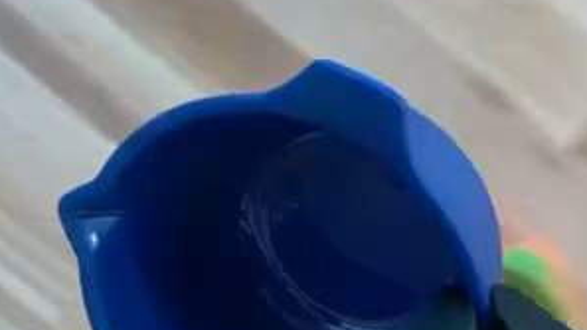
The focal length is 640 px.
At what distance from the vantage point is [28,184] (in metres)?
0.329

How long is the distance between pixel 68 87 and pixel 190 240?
0.670 feet

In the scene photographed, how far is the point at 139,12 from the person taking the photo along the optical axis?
1.036 feet

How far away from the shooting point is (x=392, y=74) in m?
0.292

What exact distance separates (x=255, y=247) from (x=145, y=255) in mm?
26

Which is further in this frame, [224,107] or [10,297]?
[10,297]

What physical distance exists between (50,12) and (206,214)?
0.216 meters

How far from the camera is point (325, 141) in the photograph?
0.141 metres

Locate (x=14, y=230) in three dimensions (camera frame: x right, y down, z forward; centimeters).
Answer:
(-12.8, 3.2, 33.1)

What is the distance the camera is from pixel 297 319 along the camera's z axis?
14.9 cm

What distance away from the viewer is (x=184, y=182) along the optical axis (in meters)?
0.134

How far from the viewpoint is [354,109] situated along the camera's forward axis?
9.7 cm

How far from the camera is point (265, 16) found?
0.997 feet

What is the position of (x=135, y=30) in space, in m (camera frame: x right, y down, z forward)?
(-0.069, -0.060, 0.316)

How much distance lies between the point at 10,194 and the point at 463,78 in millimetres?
218

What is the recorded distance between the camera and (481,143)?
0.933ft

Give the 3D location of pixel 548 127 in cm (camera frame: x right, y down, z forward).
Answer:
(11.6, -1.8, 27.8)

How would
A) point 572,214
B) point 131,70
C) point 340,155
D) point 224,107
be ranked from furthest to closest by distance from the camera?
point 131,70 → point 572,214 → point 340,155 → point 224,107

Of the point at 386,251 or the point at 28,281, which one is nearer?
the point at 386,251

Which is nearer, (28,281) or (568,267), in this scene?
(568,267)

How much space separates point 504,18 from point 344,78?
8.31 inches

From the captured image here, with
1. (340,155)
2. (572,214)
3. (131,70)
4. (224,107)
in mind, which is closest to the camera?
(224,107)

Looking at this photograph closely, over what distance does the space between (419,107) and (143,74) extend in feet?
0.419
